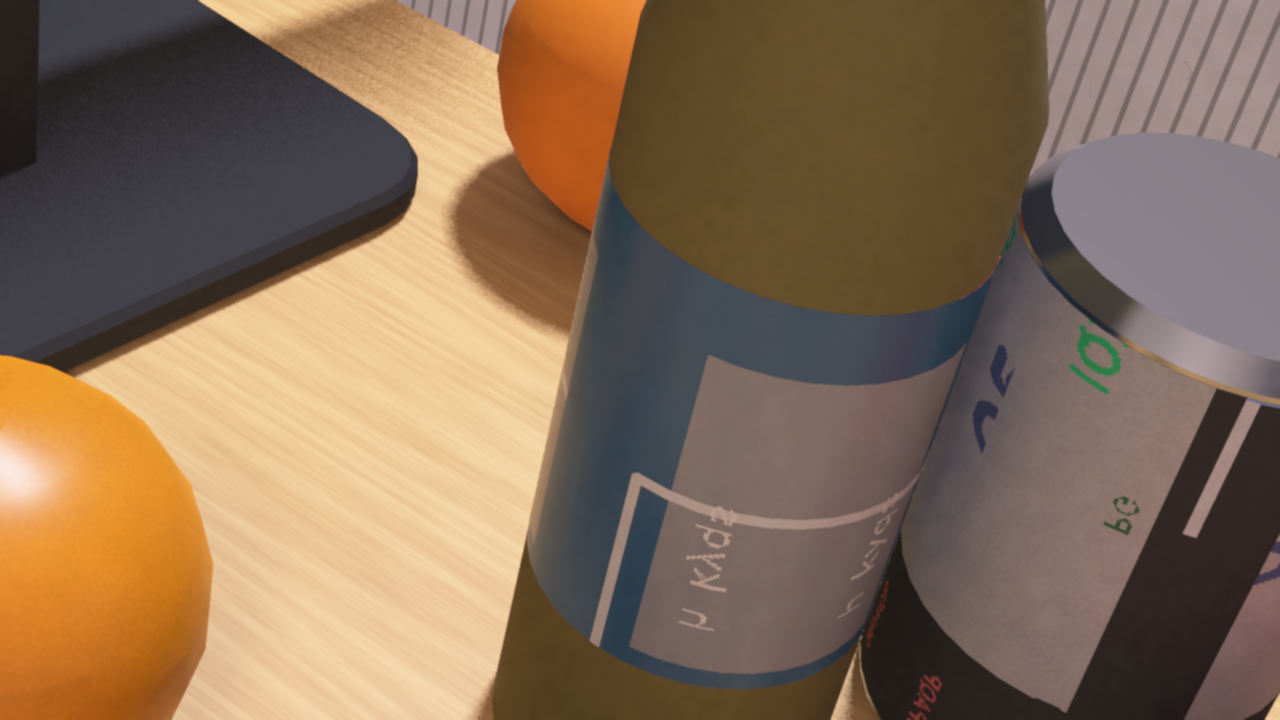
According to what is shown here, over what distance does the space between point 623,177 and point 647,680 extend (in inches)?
3.33

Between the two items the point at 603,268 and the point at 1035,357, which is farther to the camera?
the point at 1035,357

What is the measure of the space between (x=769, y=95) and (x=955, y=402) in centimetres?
10.1

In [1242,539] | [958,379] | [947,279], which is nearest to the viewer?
[947,279]

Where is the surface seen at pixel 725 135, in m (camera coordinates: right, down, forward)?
(0.011, -0.030, 0.271)

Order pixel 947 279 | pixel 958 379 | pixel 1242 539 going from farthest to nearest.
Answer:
pixel 958 379 → pixel 1242 539 → pixel 947 279

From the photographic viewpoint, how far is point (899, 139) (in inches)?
10.50

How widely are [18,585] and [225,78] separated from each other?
237 millimetres

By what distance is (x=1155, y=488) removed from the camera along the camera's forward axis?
1.037ft

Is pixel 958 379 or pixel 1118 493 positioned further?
pixel 958 379

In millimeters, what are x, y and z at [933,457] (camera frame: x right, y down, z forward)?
(52, 17, 360)

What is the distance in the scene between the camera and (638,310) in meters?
0.294

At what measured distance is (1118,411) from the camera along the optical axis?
31.3 centimetres

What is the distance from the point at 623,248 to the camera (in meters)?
0.294

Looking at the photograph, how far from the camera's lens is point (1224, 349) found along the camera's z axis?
30.4cm

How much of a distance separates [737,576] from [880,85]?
84 mm

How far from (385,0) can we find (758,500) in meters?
0.306

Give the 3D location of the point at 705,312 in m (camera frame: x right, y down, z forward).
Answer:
(0.009, -0.007, 0.286)

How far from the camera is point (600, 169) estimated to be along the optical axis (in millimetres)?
455

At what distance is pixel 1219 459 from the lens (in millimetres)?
310

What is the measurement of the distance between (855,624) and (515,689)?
61mm

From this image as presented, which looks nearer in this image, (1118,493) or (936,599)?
(1118,493)

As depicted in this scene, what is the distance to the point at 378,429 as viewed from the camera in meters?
0.422
